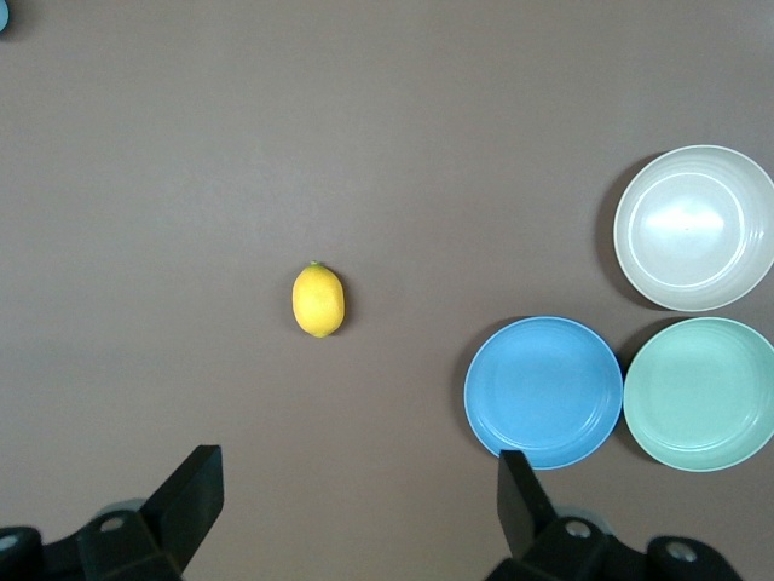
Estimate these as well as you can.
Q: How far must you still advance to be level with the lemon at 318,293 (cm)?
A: Approximately 39.2 cm
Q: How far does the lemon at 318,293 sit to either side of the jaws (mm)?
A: Left: 75 mm
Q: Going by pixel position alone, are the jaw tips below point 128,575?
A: No
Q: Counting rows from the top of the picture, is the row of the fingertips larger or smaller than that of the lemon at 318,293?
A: Larger
